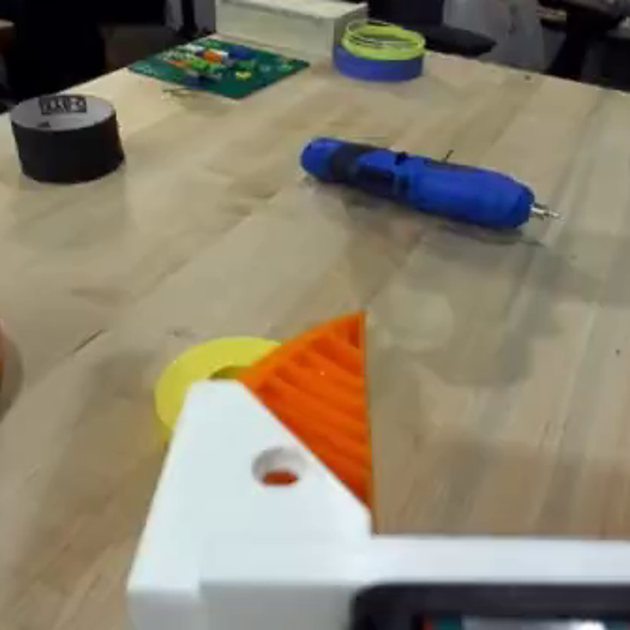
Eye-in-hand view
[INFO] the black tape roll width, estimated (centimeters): 8
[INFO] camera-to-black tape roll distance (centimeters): 57
